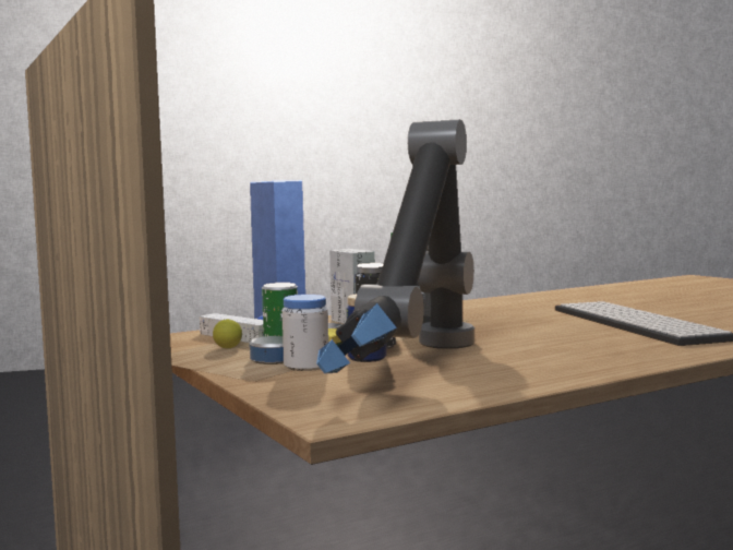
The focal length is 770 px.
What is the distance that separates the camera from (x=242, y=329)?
1.513 m

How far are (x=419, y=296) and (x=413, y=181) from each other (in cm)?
21.7

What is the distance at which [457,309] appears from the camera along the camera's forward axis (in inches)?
56.70

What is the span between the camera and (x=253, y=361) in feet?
4.368

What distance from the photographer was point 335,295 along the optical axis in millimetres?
1723

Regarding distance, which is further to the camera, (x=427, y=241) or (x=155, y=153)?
(x=427, y=241)

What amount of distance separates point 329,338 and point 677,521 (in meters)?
1.313

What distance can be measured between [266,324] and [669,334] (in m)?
0.748

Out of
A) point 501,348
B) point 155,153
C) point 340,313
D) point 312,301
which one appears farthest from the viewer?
point 340,313

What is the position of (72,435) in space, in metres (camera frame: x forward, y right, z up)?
(1.272, -0.495, -0.271)

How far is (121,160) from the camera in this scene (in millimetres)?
845

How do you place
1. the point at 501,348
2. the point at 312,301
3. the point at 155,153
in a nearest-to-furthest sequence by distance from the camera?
the point at 155,153
the point at 312,301
the point at 501,348

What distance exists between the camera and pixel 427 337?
143.7 centimetres

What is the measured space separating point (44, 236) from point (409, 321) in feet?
2.315

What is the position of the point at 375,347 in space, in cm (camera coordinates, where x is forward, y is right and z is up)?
(106.3, 1.3, -10.0)

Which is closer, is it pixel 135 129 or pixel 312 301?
pixel 135 129

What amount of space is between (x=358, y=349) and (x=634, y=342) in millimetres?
643

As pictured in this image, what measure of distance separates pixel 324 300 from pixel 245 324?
29.2cm

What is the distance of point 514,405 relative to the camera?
1074 mm

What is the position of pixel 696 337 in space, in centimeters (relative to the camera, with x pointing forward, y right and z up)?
(142.7, 59.9, -11.4)

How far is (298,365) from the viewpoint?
1.258 meters

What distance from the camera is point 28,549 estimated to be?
79.13 inches
